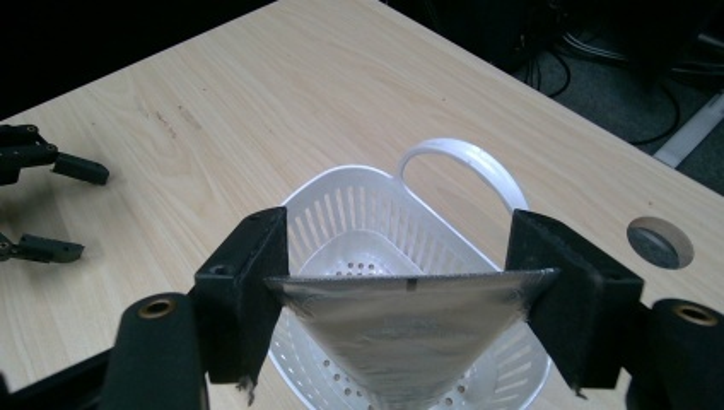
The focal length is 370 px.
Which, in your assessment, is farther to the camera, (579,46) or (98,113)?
(579,46)

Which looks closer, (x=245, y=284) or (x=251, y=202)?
(x=245, y=284)

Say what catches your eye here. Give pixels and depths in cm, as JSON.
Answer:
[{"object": "loop handle", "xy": [461, 159], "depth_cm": 16.1}, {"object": "basket", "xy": [350, 212], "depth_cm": 26.4}, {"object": "silvery grey pouch", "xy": [402, 328], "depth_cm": 8.0}]

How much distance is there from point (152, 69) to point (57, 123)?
0.401ft

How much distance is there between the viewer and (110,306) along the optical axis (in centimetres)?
29.3

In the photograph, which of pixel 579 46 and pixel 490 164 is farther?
pixel 579 46

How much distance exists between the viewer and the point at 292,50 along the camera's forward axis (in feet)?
1.547

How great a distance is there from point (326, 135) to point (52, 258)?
25.7cm

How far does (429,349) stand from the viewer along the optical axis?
8.8 cm

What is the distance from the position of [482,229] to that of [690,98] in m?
1.575

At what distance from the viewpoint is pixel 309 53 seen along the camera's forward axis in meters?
0.466

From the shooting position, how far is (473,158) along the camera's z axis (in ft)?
0.522

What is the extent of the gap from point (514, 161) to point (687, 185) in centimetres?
15.3

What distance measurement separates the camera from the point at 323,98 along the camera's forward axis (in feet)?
1.376

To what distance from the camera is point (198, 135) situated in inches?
15.51

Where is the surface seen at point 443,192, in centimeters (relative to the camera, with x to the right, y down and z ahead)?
(7.5, -1.2, 34.2)

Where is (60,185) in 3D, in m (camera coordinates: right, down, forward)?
(-0.297, -0.019, 0.364)

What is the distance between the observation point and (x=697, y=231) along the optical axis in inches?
12.24
